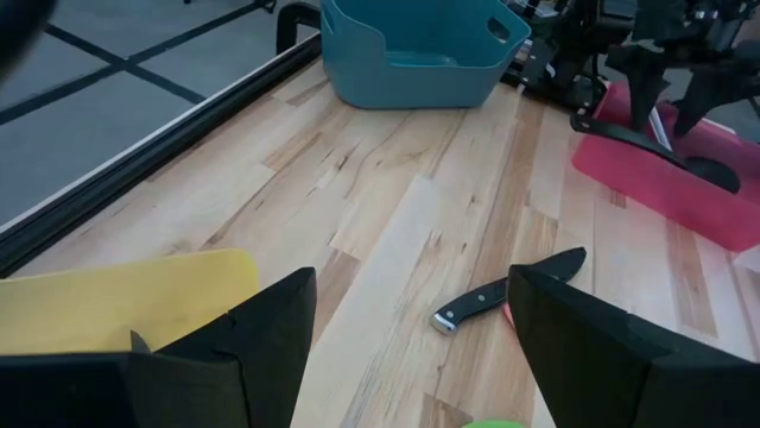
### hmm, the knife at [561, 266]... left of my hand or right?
Right, judging by the image.

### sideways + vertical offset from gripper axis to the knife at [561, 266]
Move the gripper 17.0 centimeters right and 12.5 centimeters down.

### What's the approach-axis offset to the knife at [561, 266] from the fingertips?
25.4 centimeters ahead.

